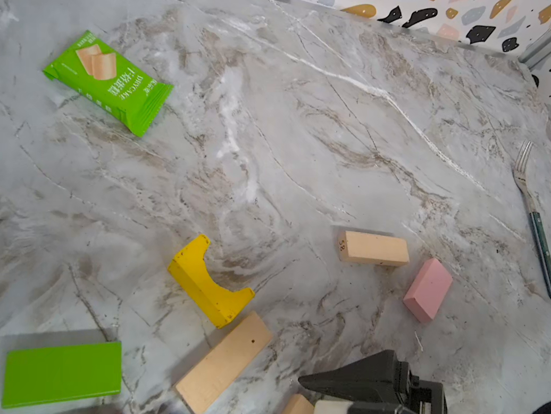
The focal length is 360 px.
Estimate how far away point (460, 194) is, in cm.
45.8
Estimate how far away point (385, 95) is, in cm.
46.2
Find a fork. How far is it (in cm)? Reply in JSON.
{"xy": [526, 147], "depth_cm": 52.6}
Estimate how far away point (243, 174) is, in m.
0.33
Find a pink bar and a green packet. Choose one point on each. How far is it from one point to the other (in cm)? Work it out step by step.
Pink bar: pixel (431, 285), depth: about 36.3 cm
Green packet: pixel (90, 67), depth: about 28.5 cm
Difference in the image plane: about 34.8 cm
Depth difference = 36.3 - 28.5 = 7.8 cm
Total distance = sqrt(difference in the image plane^2 + depth difference^2) = sqrt(34.8^2 + 7.8^2) = 35.7 cm
